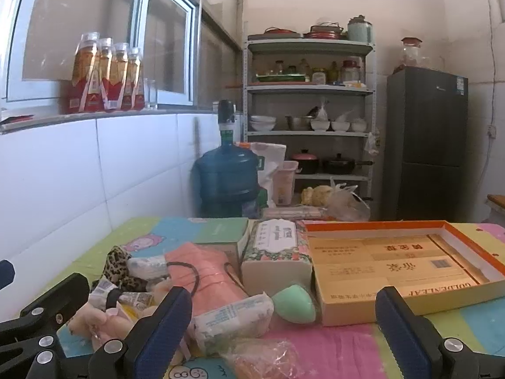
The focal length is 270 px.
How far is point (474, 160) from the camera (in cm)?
180.1
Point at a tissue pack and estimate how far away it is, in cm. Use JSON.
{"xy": [234, 319], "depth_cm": 22.8}
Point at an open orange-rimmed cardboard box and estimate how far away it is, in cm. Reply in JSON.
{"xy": [401, 262], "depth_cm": 40.2}
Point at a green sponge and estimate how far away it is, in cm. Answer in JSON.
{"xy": [296, 302], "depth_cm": 27.8}
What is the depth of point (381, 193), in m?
2.296
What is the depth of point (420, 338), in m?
0.073
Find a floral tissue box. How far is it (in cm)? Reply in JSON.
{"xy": [278, 254], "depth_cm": 32.5}
